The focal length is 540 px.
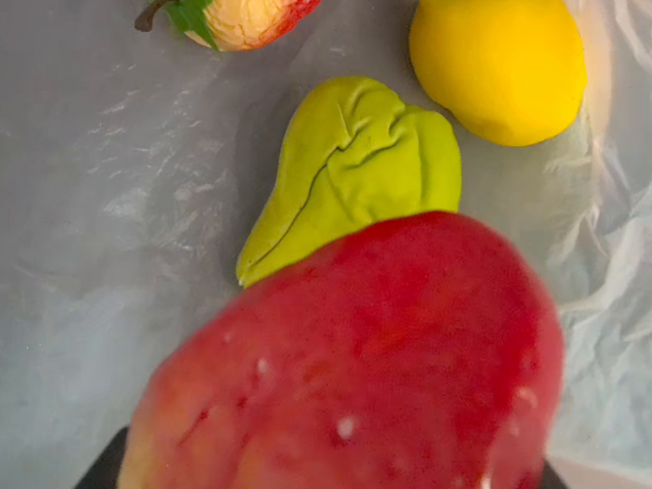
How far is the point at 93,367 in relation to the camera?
0.19m

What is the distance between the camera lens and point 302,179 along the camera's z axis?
17.9 centimetres

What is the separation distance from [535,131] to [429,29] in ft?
0.19

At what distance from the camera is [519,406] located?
3.12 inches

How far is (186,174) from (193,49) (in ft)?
0.15

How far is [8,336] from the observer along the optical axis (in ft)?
0.57

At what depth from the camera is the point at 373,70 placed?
0.23m

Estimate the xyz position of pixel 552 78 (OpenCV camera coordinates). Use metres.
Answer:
(0.088, -0.061, 0.205)

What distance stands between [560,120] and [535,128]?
0.01 m

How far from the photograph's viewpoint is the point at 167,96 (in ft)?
0.63

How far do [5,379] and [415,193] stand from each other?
14.3 centimetres

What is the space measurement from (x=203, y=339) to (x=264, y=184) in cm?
12.9

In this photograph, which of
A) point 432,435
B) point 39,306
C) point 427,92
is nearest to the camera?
point 432,435

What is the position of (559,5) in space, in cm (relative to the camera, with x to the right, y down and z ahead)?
(9.1, -8.8, 20.2)

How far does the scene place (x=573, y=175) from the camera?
22.3 cm

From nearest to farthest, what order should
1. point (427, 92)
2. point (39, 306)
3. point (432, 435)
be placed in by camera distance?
point (432, 435) → point (39, 306) → point (427, 92)

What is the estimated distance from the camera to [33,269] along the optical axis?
176 millimetres

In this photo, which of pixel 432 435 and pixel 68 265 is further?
pixel 68 265

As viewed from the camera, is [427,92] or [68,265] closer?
[68,265]

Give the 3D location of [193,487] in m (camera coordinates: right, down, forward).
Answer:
(-0.017, 0.029, 0.075)

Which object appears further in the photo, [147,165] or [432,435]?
[147,165]

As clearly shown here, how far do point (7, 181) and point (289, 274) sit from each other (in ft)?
0.42

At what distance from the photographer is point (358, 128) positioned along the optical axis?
0.569ft
